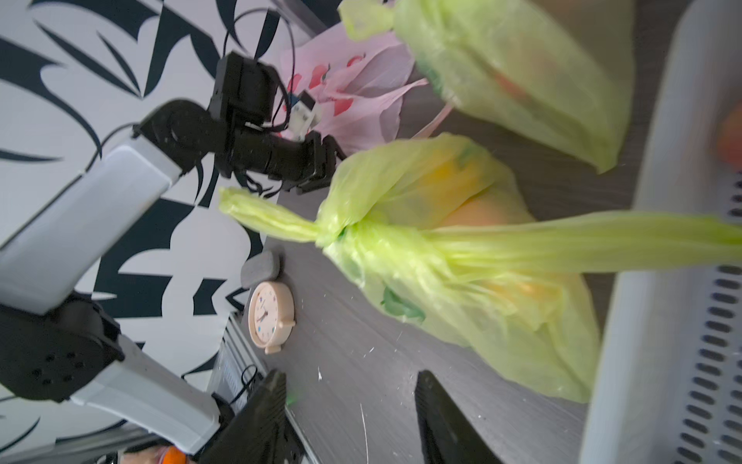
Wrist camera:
Prompt: How far forward until the jaws are level with the knot @ (335, 231)? Measure in centimetres. Round it. Reply in plain English.
Response: The forward offset of the knot @ (335, 231) from the gripper's fingertips along the approach axis is 11 cm.

Prompt: State the lateral offset of the knot @ (335, 231) with respect to the gripper tips. Measure in centimetres. Round it. Reply in plain English.
Response: To line the gripper up with the knot @ (335, 231), it needs to move 2 cm left.

